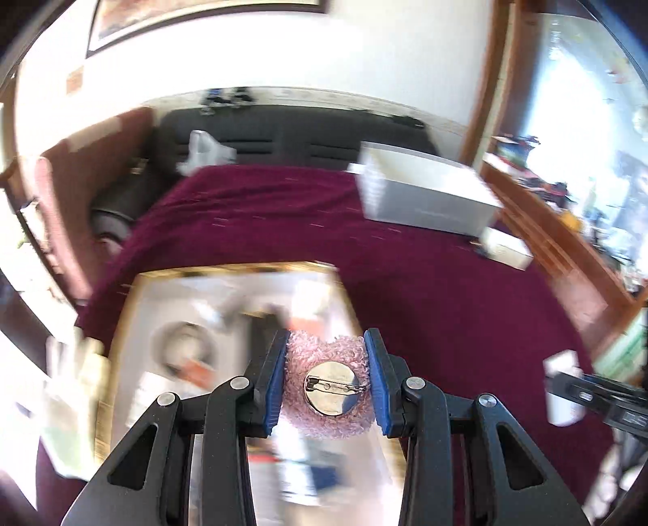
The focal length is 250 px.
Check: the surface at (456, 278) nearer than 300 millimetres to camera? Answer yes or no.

no

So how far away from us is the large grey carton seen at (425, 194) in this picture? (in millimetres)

Roughly 412 millimetres from the viewpoint.

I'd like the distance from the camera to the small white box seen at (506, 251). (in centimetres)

Depth: 43 centimetres.

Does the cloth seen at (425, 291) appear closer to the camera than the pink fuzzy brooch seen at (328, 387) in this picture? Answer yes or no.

no

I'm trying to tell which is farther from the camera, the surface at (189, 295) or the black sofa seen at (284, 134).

The black sofa seen at (284, 134) is the more distant one.

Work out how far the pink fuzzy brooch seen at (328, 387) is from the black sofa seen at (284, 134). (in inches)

About 55 inches, straight-line.

